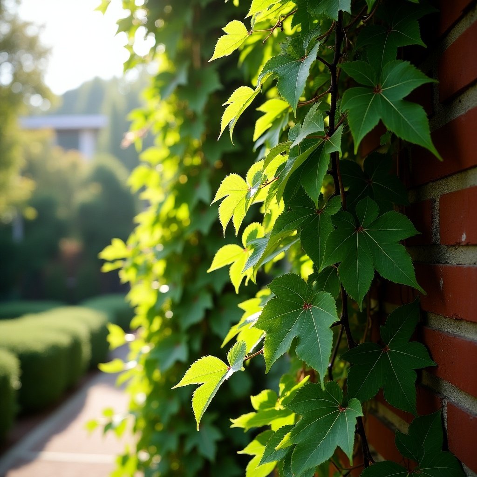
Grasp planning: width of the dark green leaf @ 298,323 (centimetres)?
8.6 cm or so.
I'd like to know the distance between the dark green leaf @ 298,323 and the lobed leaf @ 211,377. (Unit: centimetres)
The distance is about 12.8 cm.
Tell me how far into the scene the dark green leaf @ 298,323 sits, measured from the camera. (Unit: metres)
Around 0.773 m.
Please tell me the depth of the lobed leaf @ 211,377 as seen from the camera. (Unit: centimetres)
I'd estimate 81.9 cm.
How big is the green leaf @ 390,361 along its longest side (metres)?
It's 0.133 m long.
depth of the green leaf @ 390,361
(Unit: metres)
About 0.809 m.
